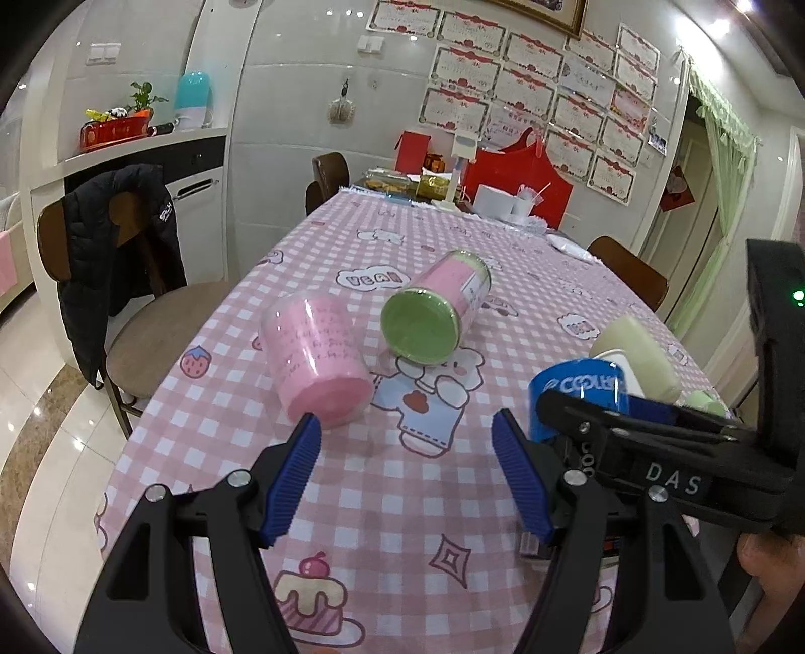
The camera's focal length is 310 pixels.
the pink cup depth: 16 centimeters
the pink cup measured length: 9 centimeters
